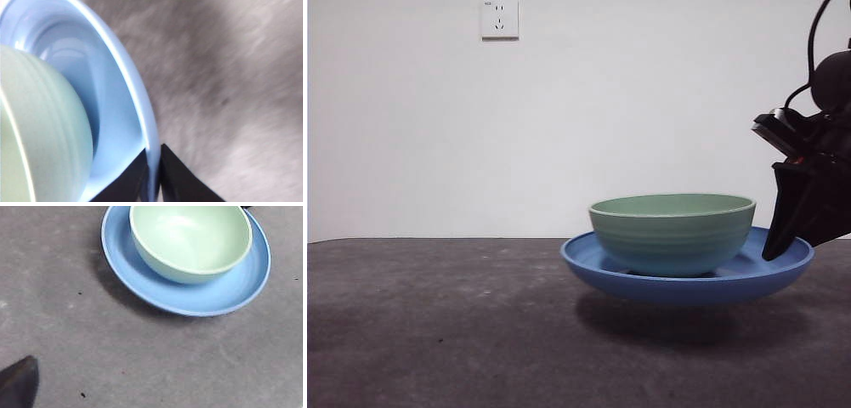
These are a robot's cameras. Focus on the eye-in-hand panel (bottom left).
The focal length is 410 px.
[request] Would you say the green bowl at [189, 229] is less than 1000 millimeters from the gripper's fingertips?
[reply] yes
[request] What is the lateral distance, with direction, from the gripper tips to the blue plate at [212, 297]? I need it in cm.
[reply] About 2.4 centimeters to the right, I think.
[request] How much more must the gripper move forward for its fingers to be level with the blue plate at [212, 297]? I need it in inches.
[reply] 13.2 inches along the approach axis.
